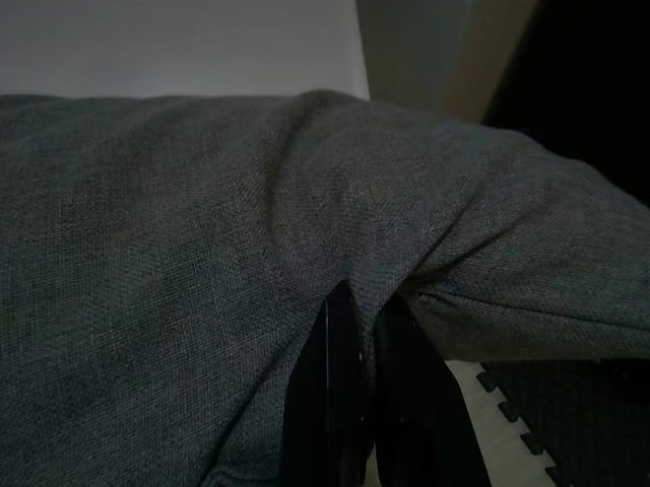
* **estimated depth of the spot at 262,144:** 122 millimetres
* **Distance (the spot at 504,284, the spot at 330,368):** 49 millimetres
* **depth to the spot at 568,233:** 102 millimetres
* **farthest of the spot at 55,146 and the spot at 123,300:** the spot at 55,146
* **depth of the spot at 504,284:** 96 millimetres
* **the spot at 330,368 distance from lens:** 73 millimetres
